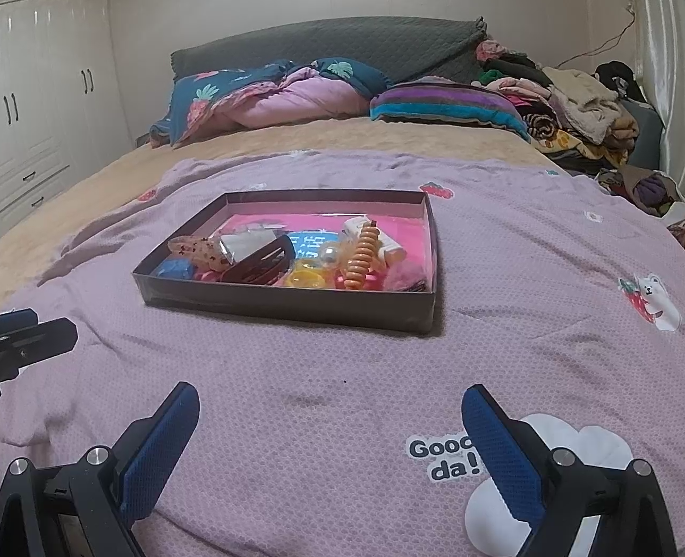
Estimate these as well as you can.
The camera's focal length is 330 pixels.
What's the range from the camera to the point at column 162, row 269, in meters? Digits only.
0.318
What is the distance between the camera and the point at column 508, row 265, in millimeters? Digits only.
324
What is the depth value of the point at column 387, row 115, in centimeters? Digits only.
113.6
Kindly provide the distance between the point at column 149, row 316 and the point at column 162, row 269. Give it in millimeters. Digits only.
55
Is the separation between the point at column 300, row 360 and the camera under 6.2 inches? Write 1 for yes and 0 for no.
0
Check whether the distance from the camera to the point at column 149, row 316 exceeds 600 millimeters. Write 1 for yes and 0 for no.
0
